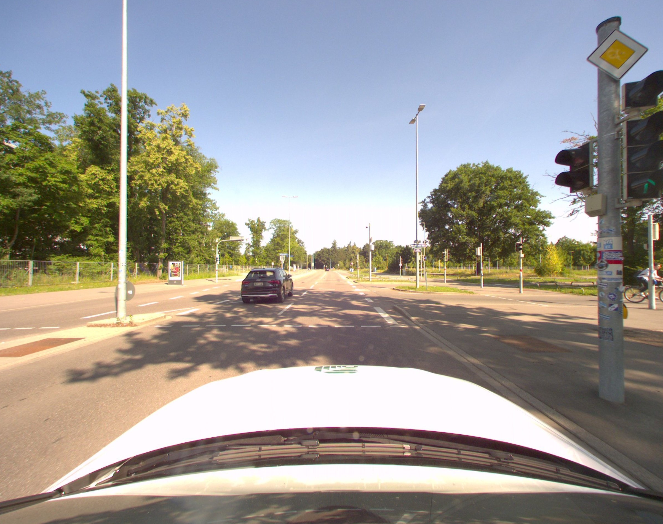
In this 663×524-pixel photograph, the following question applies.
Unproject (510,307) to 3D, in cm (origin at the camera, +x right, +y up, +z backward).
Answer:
(647, -162, -959)

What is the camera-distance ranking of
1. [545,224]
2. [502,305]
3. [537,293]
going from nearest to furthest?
[502,305] → [537,293] → [545,224]

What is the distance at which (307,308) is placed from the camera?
997cm

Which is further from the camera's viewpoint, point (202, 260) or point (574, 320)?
point (202, 260)

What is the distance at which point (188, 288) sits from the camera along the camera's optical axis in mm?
22689

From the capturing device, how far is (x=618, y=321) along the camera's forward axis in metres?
7.09

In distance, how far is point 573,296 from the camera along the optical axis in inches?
570

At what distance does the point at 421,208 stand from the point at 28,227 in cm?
5202

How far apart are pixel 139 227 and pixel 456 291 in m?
37.8

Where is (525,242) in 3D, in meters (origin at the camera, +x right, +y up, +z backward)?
(30.67, 3.01, -42.17)

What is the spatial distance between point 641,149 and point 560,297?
14374 mm

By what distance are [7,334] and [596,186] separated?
33.1 meters

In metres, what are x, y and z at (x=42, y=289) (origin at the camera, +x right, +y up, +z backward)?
(-20.20, -1.92, -18.78)

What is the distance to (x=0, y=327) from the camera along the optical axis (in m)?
7.59

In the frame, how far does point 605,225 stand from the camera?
19856 mm

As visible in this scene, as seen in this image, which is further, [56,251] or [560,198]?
[56,251]

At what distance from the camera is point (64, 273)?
24810 mm

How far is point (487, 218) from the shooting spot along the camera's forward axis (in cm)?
4192

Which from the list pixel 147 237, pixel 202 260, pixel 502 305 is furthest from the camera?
pixel 202 260

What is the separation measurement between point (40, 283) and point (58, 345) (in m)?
22.2

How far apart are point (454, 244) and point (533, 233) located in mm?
14999

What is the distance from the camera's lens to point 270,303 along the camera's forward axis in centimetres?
1095

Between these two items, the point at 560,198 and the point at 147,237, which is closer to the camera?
the point at 560,198
